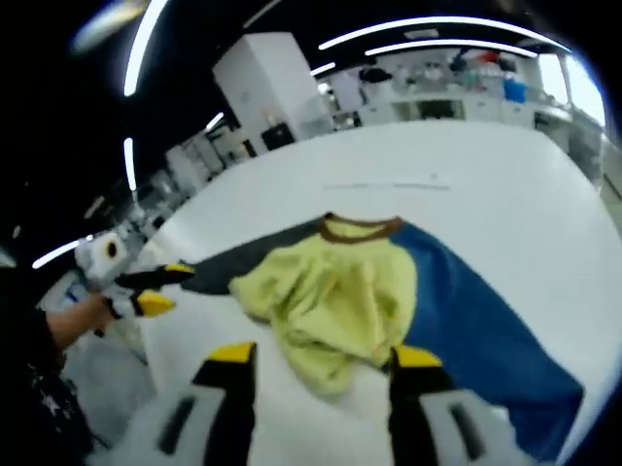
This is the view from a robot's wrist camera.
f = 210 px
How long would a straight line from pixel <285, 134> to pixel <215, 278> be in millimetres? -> Approx. 2593 millimeters.
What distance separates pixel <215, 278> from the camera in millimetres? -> Approx. 370 millimeters.
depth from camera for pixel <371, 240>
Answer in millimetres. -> Approx. 276 millimeters.
